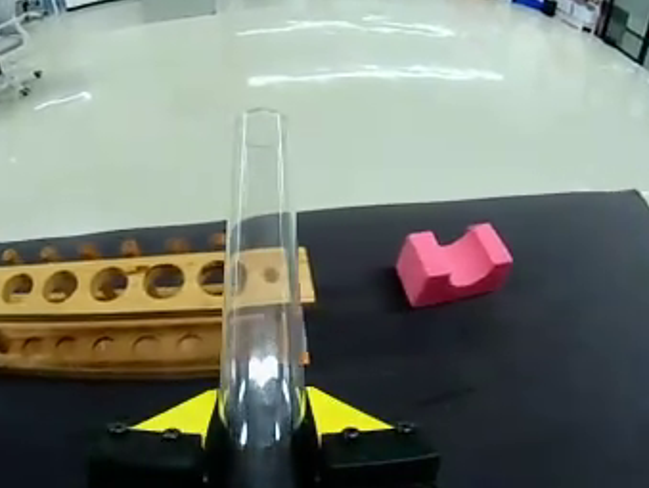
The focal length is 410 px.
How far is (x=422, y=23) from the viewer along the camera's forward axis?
3281 mm

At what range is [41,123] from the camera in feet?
6.11

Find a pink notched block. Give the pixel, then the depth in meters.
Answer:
[456,266], 0.297 meters

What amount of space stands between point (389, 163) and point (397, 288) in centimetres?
156.4

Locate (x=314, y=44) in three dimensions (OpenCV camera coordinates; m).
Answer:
(-0.037, -1.447, 2.698)

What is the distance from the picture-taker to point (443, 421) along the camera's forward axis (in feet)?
0.78

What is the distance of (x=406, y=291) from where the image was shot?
30.1 cm

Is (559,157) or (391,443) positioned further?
(559,157)

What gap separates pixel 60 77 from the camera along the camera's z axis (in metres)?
2.28

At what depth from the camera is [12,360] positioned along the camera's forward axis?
214 millimetres

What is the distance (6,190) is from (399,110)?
208.5 cm

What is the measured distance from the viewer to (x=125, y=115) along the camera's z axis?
75.73 inches

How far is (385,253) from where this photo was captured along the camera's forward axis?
330 millimetres

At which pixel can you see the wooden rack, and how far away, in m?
(121,307), 0.180 m

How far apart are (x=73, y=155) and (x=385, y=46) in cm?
229.0

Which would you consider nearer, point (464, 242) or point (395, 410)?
point (395, 410)

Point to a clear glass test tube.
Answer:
(257,263)

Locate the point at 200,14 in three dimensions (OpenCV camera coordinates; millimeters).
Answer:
(-1057, -2080, 3093)

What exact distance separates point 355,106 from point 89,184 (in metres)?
1.42

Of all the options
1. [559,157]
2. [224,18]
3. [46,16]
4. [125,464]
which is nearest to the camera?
[125,464]
